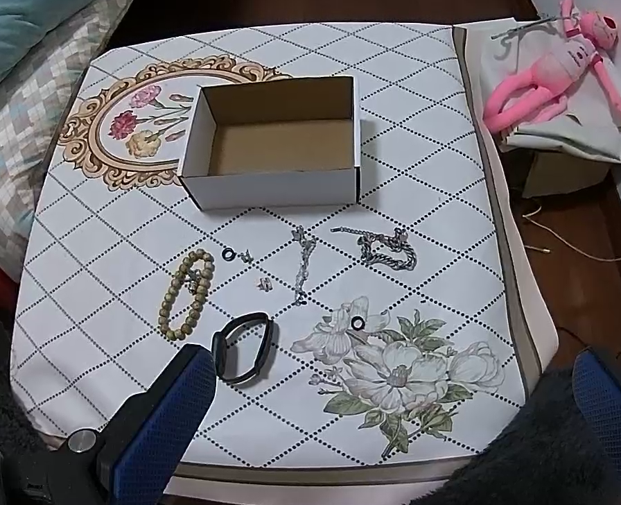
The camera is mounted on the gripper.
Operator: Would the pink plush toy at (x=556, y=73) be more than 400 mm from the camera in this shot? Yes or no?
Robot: Yes
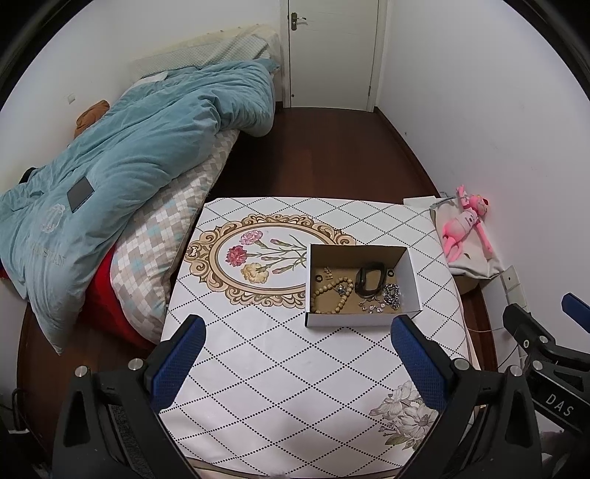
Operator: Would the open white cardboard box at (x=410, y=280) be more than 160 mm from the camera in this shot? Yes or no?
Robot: Yes
